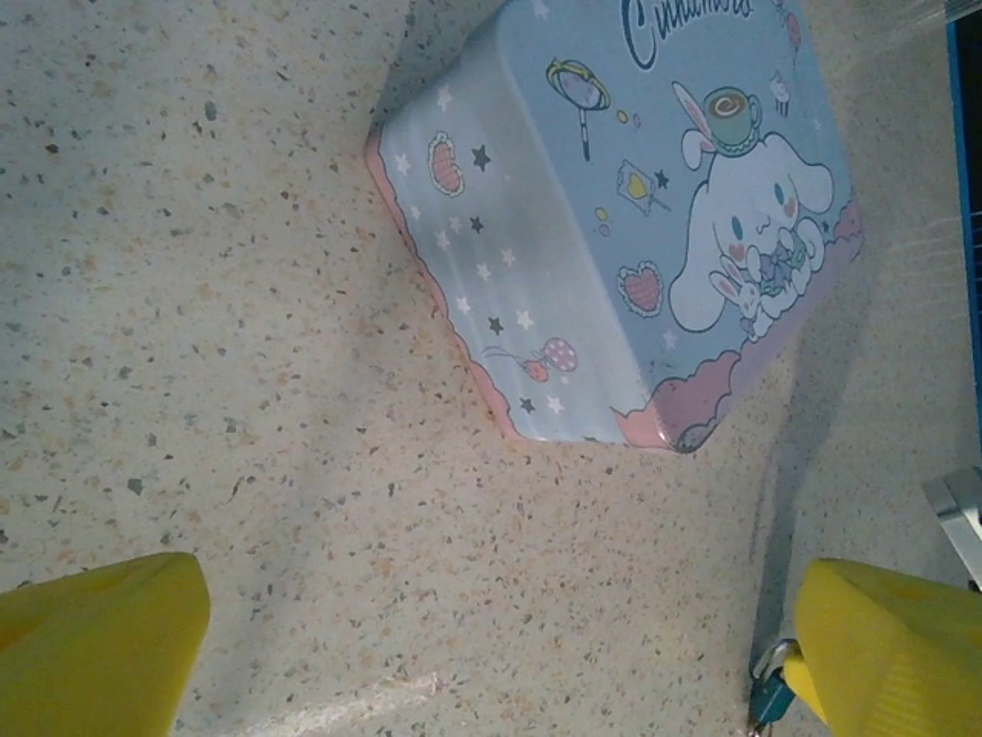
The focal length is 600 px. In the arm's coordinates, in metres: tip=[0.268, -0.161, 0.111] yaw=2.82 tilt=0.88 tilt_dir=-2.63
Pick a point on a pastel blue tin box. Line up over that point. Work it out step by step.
Pastel blue tin box: at (645, 201)
Where the gripper would land: (278, 523)
Offset right in the image: about 0.071 m
Offset up in the image: about 0.090 m
Image right, in the arm's axes = (cos(yaw), sin(yaw)) = (cos(2.82), sin(2.82)) = (-0.949, 0.316)
Image up, in the arm's axes = (-sin(yaw), cos(yaw)) = (-0.316, -0.949)
Move = offset right * image right + offset up * image up = 0.071 * (-0.949, 0.316) + 0.090 * (-0.316, -0.949) = (-0.096, -0.063) m
New position = tip + move = (0.268, -0.161) + (-0.096, -0.063) = (0.172, -0.224) m
Length of the move = sqrt((-0.096)^2 + (-0.063)^2) = 0.115 m
Already lined up (within 0.02 m)? 0.115 >= 0.02, so no
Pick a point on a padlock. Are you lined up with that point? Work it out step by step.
Padlock: at (763, 696)
Where the gripper would land: (278, 523)
Offset right in the image: about 0.249 m
Offset up in the image: about -0.102 m
Image right, in the arm's axes = (cos(yaw), sin(yaw)) = (cos(2.82), sin(2.82)) = (-0.949, 0.316)
Image up, in the arm's axes = (-sin(yaw), cos(yaw)) = (-0.316, -0.949)
Move = offset right * image right + offset up * image up = 0.249 * (-0.949, 0.316) + (-0.102) * (-0.316, -0.949) = (-0.204, 0.175) m
New position = tip + move = (0.268, -0.161) + (-0.204, 0.175) = (0.064, 0.014) m
Length of the move = sqrt((-0.204)^2 + 0.175^2) = 0.269 m
Lined up (within 0.02 m)? 0.269 >= 0.02, so no
